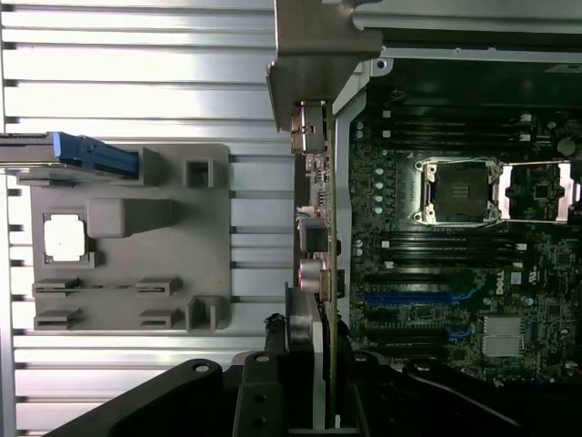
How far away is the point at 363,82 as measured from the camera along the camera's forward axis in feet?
0.767

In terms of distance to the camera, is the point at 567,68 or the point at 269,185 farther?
the point at 269,185

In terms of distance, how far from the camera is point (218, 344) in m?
0.410

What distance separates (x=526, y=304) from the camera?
0.393 m

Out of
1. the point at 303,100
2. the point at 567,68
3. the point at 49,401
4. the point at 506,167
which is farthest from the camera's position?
the point at 49,401

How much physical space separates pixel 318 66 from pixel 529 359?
0.444 metres

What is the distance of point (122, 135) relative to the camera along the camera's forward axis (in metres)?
0.395

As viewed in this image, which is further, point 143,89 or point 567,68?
point 143,89

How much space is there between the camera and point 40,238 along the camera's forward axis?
38.9cm

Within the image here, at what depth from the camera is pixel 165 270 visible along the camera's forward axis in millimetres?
399

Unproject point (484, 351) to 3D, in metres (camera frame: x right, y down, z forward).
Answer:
(0.214, 0.142, 0.391)

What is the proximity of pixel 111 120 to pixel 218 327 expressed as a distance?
26.0cm

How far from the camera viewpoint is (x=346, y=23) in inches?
3.63

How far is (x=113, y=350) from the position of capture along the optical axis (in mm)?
408

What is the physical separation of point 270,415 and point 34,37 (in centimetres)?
48.5

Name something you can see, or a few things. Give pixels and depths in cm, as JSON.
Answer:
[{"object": "green motherboard", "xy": [455, 301], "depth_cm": 38.0}]

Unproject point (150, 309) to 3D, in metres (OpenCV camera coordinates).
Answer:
(-0.155, 0.097, 0.396)

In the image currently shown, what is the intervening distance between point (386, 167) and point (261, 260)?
172 mm
